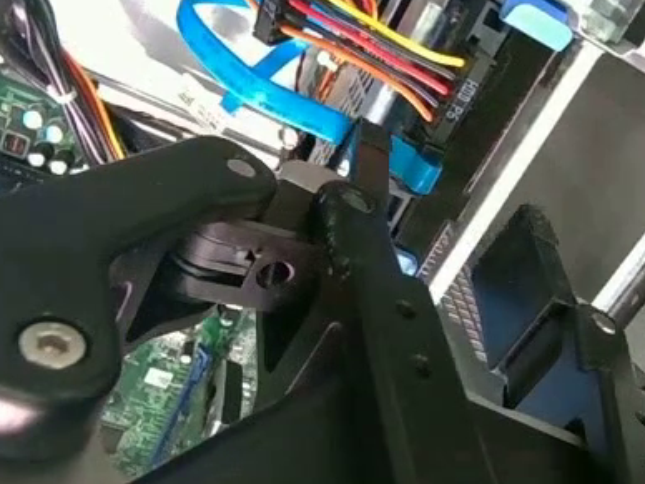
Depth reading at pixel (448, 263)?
18.5 cm
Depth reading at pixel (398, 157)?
16.4 cm
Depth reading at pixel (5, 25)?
21.5 cm
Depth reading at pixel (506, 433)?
8.8 cm
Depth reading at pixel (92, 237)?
8.5 cm
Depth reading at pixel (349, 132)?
16.6 cm
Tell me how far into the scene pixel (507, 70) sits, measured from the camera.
16.0 cm
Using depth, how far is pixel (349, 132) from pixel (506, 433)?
9.7 cm
